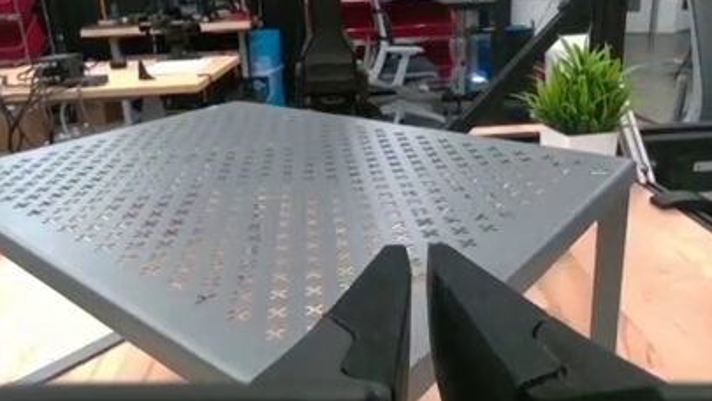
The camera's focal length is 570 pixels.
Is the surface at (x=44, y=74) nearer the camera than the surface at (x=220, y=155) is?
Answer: no
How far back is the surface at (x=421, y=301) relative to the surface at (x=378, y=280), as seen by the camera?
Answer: 0.084 meters
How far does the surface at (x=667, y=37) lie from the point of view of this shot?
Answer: 3.914 meters
